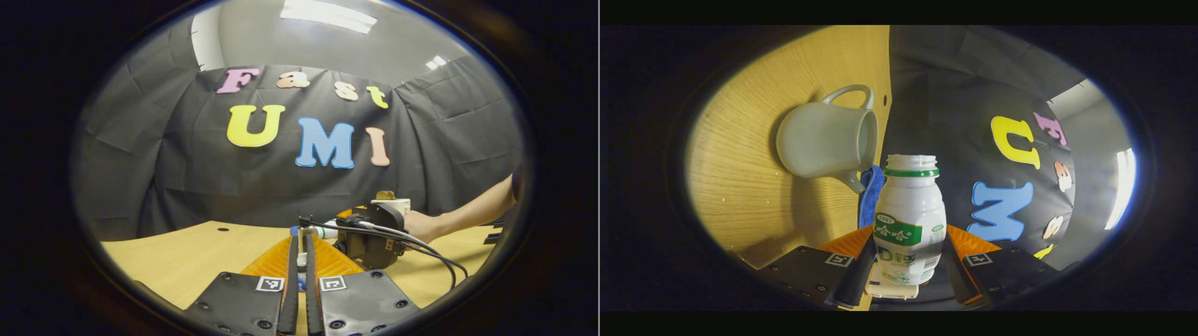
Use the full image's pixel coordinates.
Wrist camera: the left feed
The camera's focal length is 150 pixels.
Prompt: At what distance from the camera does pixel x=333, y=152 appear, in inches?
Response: 33.2 in

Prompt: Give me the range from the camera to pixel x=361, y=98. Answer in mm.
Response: 977 mm

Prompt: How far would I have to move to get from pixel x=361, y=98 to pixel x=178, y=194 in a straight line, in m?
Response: 1.460 m

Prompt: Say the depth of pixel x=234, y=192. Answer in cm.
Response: 73.1 cm

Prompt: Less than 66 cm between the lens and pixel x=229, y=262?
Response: yes

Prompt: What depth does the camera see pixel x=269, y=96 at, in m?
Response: 0.870 m

